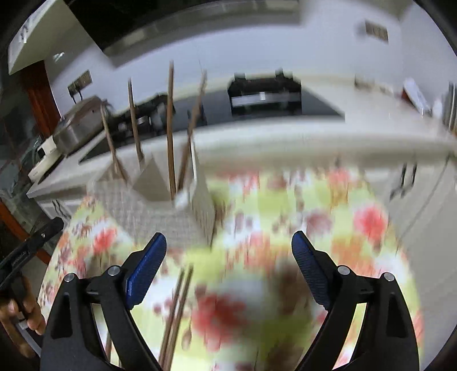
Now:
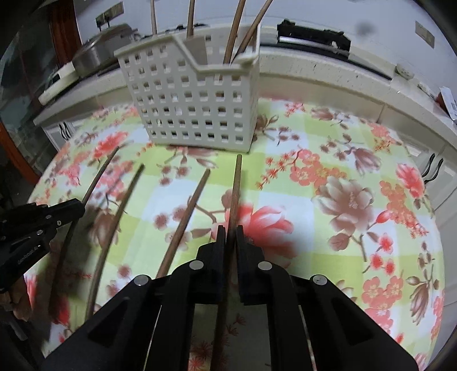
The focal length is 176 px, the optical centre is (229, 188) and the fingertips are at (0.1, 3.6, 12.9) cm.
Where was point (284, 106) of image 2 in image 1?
[240, 186]
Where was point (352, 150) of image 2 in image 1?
[303, 217]
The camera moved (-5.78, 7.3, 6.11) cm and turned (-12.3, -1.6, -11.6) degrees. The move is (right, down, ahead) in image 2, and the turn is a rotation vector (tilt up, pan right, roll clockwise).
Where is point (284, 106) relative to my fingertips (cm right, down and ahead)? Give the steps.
In image 1: (240, 186)
Lens distortion: too large to triangulate
Estimated depth ~ 28.3 cm
Right of the camera ~ 9.9 cm
Down from the camera ~ -15.0 cm
From the fingertips = (right, down, depth) - fingertips = (9.9, -15.0, 28.3) - (0.1, 3.6, 12.9) = (9.8, -18.6, 15.4) cm
Between the fingers? no
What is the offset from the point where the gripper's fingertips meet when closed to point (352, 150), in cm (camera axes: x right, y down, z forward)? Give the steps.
In image 1: (303, 217)
Lens distortion: too large to triangulate
Estimated depth ~ 20.9 cm
Right of the camera ~ 18.0 cm
Down from the camera ~ -5.7 cm
From the fingertips = (right, down, depth) - fingertips = (18.0, -5.7, 20.9) - (0.1, 3.6, 12.9) = (17.9, -9.3, 8.0) cm
Between the fingers? no
